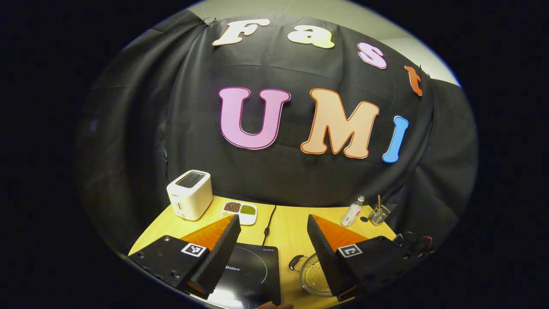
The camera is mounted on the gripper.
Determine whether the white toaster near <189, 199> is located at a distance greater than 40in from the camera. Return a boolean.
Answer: False
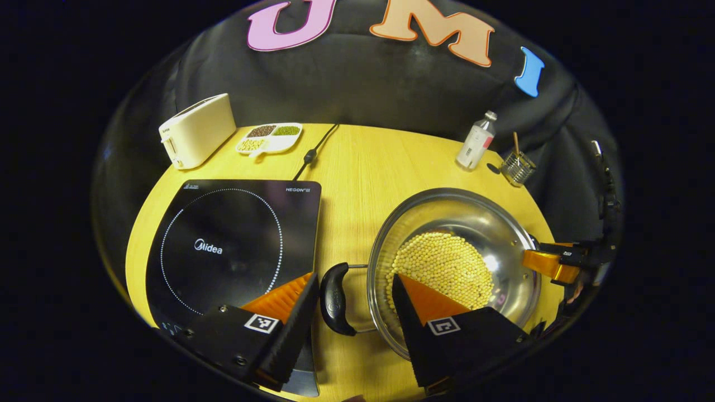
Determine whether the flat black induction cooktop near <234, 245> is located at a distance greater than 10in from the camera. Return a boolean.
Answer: False
